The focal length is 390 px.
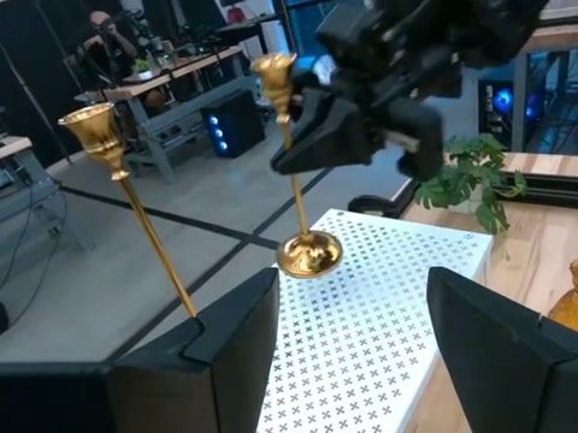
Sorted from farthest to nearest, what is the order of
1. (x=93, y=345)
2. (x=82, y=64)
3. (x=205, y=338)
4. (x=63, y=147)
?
(x=63, y=147), (x=82, y=64), (x=93, y=345), (x=205, y=338)

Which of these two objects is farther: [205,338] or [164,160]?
[164,160]

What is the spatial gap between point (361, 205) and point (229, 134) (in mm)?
3001

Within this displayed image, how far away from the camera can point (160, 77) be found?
3.14 metres

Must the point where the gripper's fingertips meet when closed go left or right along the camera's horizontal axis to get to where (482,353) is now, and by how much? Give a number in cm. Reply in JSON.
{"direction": "right", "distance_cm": 1.9}

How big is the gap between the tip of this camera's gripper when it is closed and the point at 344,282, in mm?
350

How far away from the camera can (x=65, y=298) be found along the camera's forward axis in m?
2.46

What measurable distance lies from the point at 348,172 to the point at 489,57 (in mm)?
2531

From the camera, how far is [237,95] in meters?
3.58

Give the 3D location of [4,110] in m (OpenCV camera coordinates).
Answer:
(-1.788, -0.672, 2.601)

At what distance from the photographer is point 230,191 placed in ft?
10.21

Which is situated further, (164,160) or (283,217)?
(164,160)

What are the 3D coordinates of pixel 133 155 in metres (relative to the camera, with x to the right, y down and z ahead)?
(-1.430, -0.561, 3.731)

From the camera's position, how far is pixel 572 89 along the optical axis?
8.350 feet

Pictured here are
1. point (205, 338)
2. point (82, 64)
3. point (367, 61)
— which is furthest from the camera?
point (82, 64)

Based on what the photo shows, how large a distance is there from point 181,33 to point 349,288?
379.2cm

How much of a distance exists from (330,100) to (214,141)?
11.262ft

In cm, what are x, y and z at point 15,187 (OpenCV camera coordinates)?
(-184.8, -19.9, 278.3)

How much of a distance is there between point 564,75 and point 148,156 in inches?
130.72

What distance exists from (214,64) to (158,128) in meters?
0.82

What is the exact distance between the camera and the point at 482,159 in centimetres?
66.7

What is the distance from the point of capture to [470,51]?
1.153ft

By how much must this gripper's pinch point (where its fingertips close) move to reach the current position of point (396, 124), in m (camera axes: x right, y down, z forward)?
(0.071, -0.097, 0.211)

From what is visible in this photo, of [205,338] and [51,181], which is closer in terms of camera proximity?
[205,338]

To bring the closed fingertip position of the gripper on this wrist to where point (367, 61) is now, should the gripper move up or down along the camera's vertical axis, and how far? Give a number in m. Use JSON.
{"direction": "up", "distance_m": 0.149}

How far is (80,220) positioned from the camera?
3.38m

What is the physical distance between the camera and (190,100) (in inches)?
138.56
